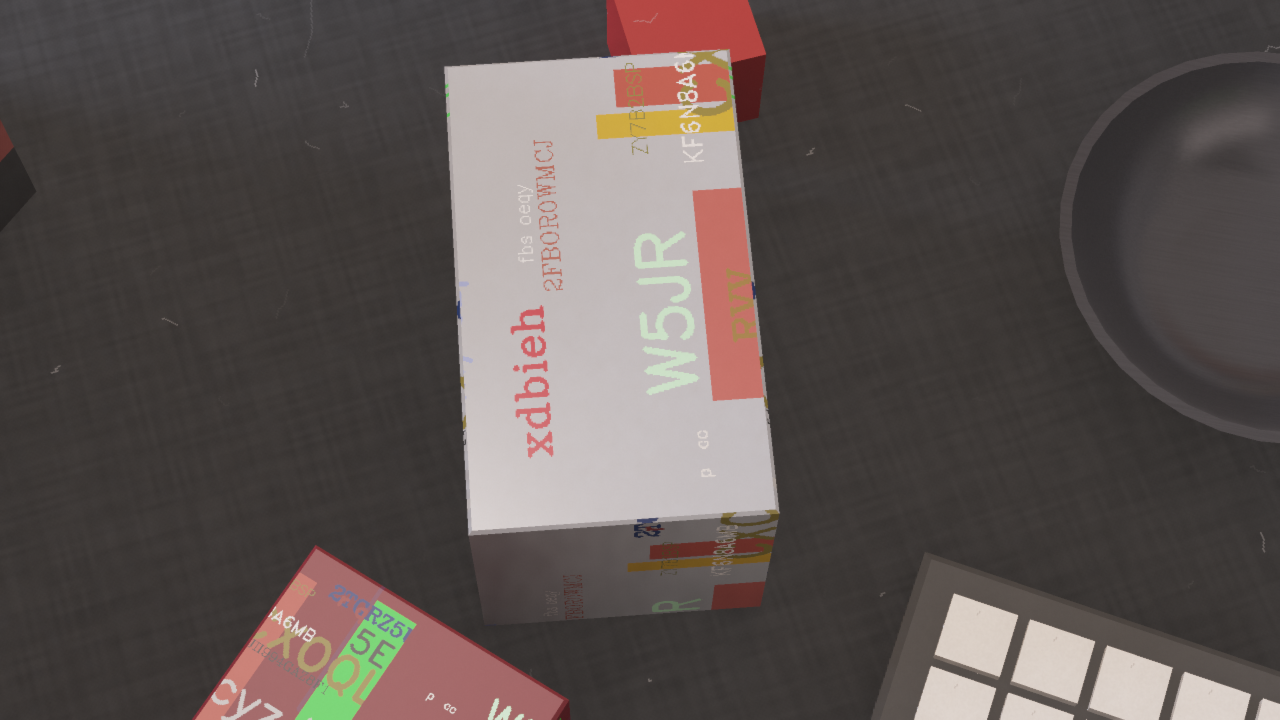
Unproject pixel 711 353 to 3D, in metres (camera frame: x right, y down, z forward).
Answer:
(0.016, -0.001, 0.514)

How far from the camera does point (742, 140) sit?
615 mm

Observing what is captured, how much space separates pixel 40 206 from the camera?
605 mm

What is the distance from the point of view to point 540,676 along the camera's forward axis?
557mm

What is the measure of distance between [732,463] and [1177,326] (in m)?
0.15

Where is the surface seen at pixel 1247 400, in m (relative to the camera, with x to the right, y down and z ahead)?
(0.154, 0.010, 0.579)

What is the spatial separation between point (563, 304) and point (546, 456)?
0.121 ft

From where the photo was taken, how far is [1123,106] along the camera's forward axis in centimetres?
58.9

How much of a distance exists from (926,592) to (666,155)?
123 mm

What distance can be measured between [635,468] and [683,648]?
0.07 m

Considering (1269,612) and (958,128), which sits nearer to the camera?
(1269,612)

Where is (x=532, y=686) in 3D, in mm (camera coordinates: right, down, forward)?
(-22, 66, 461)

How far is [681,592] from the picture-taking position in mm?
548

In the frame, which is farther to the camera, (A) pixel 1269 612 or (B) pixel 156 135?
(B) pixel 156 135

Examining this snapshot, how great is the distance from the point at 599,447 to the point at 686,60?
100 millimetres

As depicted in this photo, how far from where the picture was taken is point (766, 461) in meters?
0.50

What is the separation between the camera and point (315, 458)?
578mm

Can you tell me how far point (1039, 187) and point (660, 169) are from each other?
0.13 meters

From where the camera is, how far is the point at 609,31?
0.62 metres

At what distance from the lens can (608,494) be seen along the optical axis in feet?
1.64
